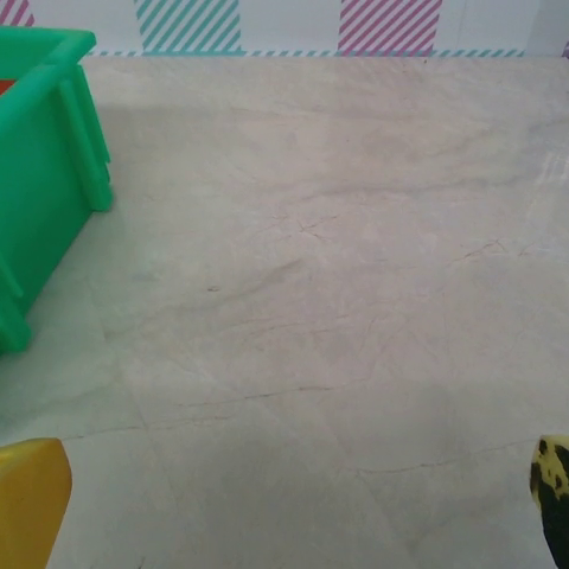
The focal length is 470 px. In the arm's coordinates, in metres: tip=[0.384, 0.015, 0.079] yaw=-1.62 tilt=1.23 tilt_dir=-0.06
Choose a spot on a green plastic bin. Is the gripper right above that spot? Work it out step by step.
Green plastic bin: at (10, 189)
Going straight down, the gripper lands at: (294, 555)
Gap right in the picture ≈ -0.107 m
Gap up in the picture ≈ 0.106 m
Picture right, in the arm's axes = (cos(yaw), sin(yaw)) = (cos(-1.62), sin(-1.62)) = (-0.049, -0.999)
Picture up, in the arm's axes = (-sin(yaw), cos(yaw)) = (0.999, -0.049)
Move = gap right × picture right + gap up × picture up = -0.107 × (-0.049, -0.999) + 0.106 × (0.999, -0.049) = (0.111, 0.102) m
Goal = tip + move = (0.384, 0.015) + (0.111, 0.102) = (0.495, 0.117) m
Length of the move = √(0.111² + 0.102²) = 0.151 m
Lined up (within 0.02 m)? 0.151 ≥ 0.02, so no
